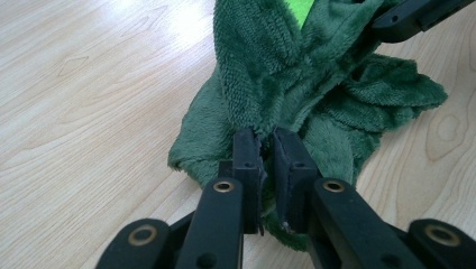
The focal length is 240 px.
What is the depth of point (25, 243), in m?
0.15
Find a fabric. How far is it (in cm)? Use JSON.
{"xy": [301, 80], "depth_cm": 11.7}
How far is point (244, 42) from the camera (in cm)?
11.6
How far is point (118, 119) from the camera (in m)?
0.19
